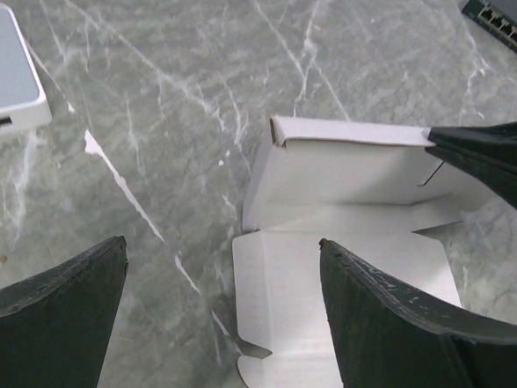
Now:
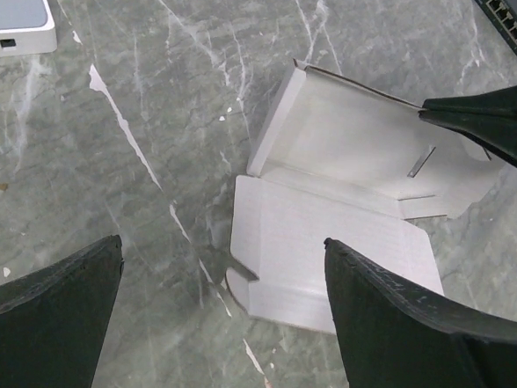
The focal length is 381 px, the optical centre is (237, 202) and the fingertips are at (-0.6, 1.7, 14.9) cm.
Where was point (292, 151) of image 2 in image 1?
[289, 189]
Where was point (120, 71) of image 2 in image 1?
[115, 132]
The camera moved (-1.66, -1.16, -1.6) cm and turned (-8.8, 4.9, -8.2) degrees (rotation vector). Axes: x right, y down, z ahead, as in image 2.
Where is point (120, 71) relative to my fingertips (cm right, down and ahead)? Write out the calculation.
Match in image 1: (115, 132)
Lens distortion: small
With the camera's turn undone = (115, 132) rotated by (8.8, -4.9, 8.2) degrees = (88, 45)
Parallax in x = 88 - 120 = -32 px
Pixels from centre = 88 - 237 = -149 px
Depth = (focal length * move right - pixels from centre * move ahead) / parallax = (381 * (-1.66) - (-149) * (-1.6)) / (-32) = (-632.46 - 238.4) / (-32) = -870.86 / (-32) = 27.2 cm
Right of the camera = (x - centre x) * depth / focal length = (120 - 237) * 27.2 / 381 = -8.4 cm
Down from the camera = (y - centre y) * depth / focal length = (71 - 202) * 27.2 / 381 = -9.4 cm
From the fingertips = (right, down, depth) - fingertips = (-8.4, -9.4, 27.2) - (-0.6, 1.7, 14.9) = (-7.8, -11.1, 12.3) cm
Is that point where the fingertips would close? no
